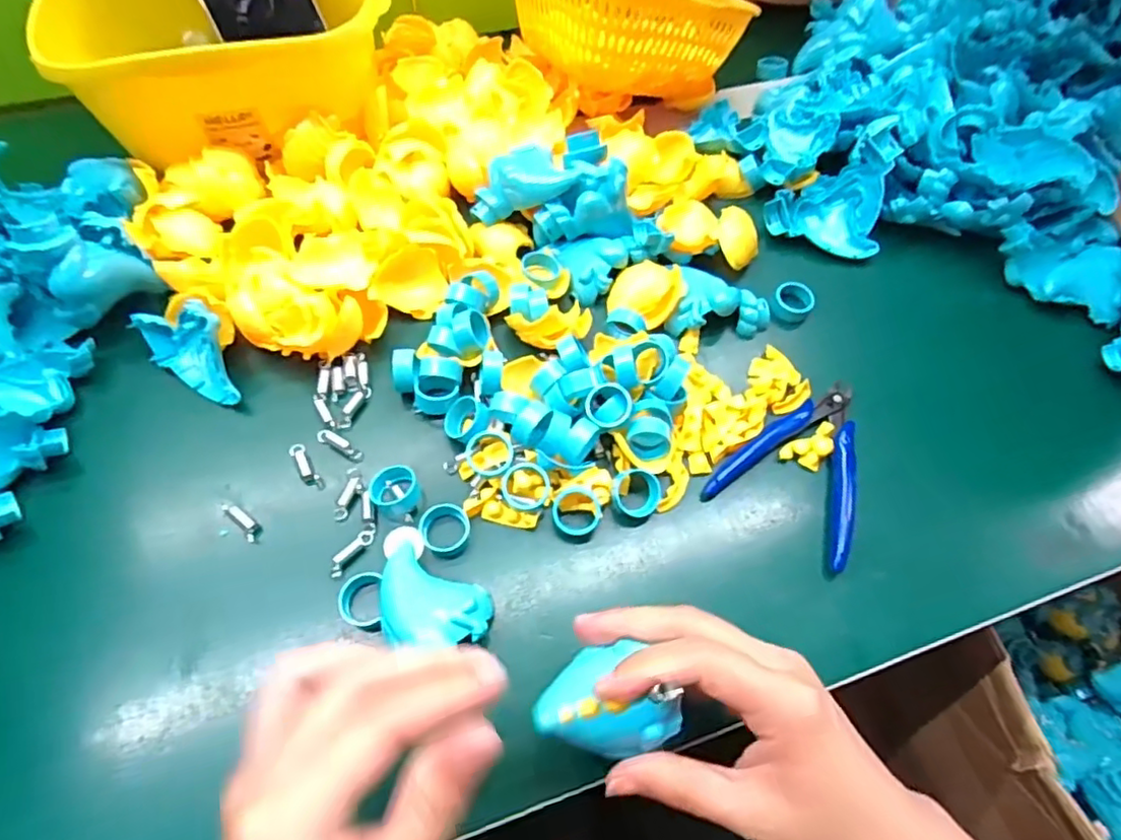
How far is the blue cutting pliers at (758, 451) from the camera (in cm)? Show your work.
Opposite edges: (834, 387), (834, 575)
Physical size across the line of sight ≈ 10.9 cm
Size in the image = 575 − 387 = 188 px
Focal length ≈ 630 px
Depth = focal length × physical size / size in the image = 630 × 10.9 / 188 = 36.5 cm
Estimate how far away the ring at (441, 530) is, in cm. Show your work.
Opposite edges: (444, 503), (444, 558)
Physical size across the line of sight ≈ 2.9 cm
Size in the image = 558 − 503 = 55 px
Depth = focal length × physical size / size in the image = 630 × 2.9 / 55 = 33.2 cm
